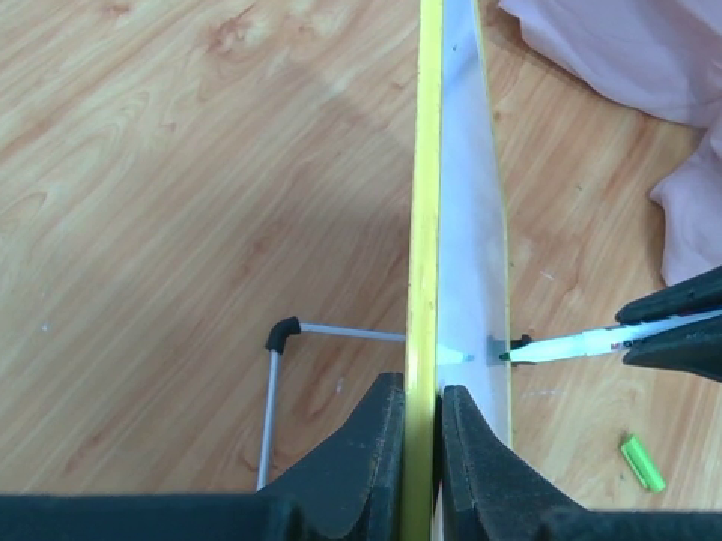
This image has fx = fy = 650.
forward distance from the fingertips along the gripper's axis to the green marker at (641, 463) (centimeters) = 12.6
left or right from the jaws to the green marker at (641, 463) = right
